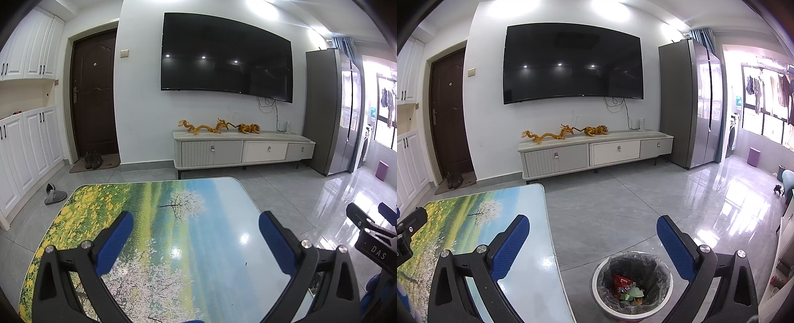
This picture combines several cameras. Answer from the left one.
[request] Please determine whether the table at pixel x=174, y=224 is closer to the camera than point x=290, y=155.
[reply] yes
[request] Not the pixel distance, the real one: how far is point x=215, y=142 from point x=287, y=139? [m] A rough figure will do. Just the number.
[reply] 0.90
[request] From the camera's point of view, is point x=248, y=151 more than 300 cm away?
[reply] no
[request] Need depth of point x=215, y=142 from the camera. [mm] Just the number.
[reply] 1329
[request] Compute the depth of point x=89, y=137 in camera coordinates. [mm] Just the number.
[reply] 1867
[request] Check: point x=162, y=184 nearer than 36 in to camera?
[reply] yes
